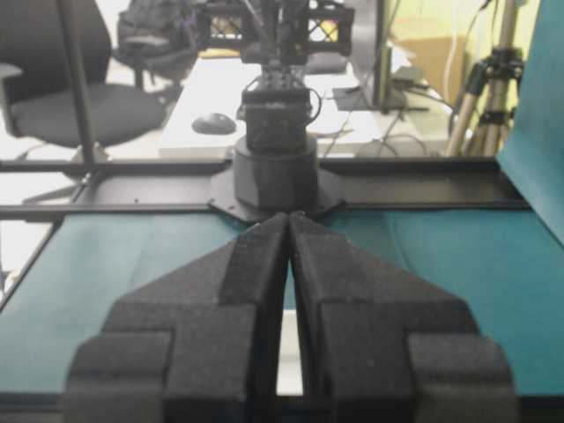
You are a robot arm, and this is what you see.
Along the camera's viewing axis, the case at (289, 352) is 55.9 cm out.
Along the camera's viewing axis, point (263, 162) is 76.7 cm out.
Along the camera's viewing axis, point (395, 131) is 130.9 cm out.
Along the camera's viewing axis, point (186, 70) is 324.9 cm out.
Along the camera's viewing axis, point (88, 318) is 61.3 cm out.
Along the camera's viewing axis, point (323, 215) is 79.9 cm out.
